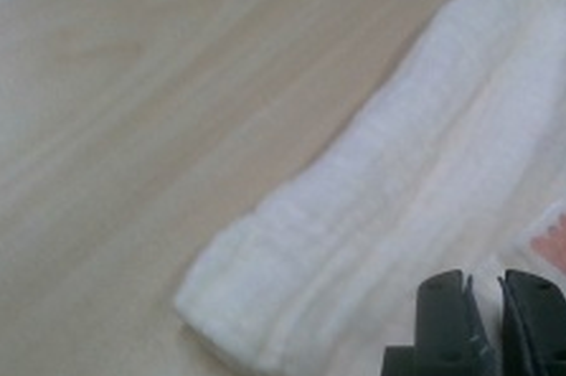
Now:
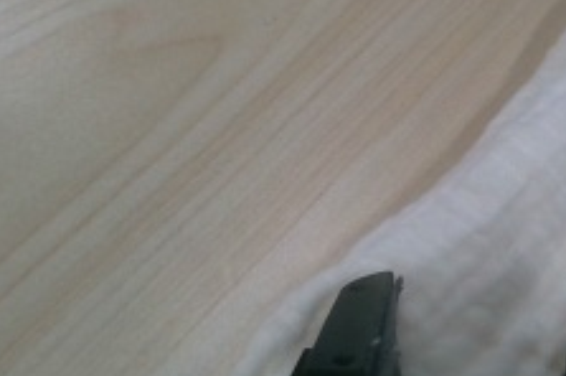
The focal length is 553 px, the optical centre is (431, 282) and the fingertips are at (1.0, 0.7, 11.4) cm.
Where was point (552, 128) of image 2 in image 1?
[399, 112]
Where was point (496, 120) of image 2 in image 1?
[360, 113]
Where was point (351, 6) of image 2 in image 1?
[242, 22]
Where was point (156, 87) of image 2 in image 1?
[91, 79]
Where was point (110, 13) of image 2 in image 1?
[58, 31]
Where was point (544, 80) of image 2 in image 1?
[395, 81]
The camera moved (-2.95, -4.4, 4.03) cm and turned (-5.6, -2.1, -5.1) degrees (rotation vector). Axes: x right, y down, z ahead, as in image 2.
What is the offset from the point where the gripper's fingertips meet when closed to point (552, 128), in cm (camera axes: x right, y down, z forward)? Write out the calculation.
Match in image 1: (399, 112)
Lens distortion: small
Without the rotation = (399, 112) rotated by (5.6, 2.1, 5.1) degrees = (437, 50)
Parallax in x = 437 − 552 = -115 px
Pixels from centre = 437 − 431 = 6 px
Depth = (focal length × move right − pixels from centre × move ahead) ÷ parallax = (553 × (-2.95) − 6 × 4.03) ÷ (-115) = (-1631.35 − 24.18) ÷ (-115) = -1655.53 ÷ (-115) = 14.4 cm
Right of the camera = (x − centre x) × depth ÷ focal length = (552 − 431) × 14.4 ÷ 553 = 3.2 cm
Down from the camera = (y − centre y) × depth ÷ focal length = (128 − 282) × 14.4 ÷ 553 = -4.0 cm
From the fingertips = (right, down, depth) − fingertips = (3.2, -4.0, 14.4) − (1.0, 0.7, 11.4) = (2.2, -4.7, 3.0) cm
Between the fingers? no
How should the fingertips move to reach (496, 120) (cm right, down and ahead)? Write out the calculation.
Match in image 1: (360, 113)
Lens distortion: small
Without the rotation = (360, 113) rotated by (5.6, 2.1, 5.1) degrees = (397, 48)
Parallax in x = 397 − 496 = -99 px
Pixels from centre = 397 − 431 = -34 px
Depth = (focal length × move right − pixels from centre × move ahead) ÷ parallax = (553 × (-2.95) − (-34) × 4.03) ÷ (-99) = (-1631.35 − (-137.02)) ÷ (-99) = -1494.33 ÷ (-99) = 15.1 cm
Right of the camera = (x − centre x) × depth ÷ focal length = (496 − 431) × 15.1 ÷ 553 = 1.8 cm
Down from the camera = (y − centre y) × depth ÷ focal length = (120 − 282) × 15.1 ÷ 553 = -4.4 cm
From the fingertips = (right, down, depth) − fingertips = (1.8, -4.4, 15.1) − (1.0, 0.7, 11.4) = (0.8, -5.1, 3.7) cm
Between the fingers? no
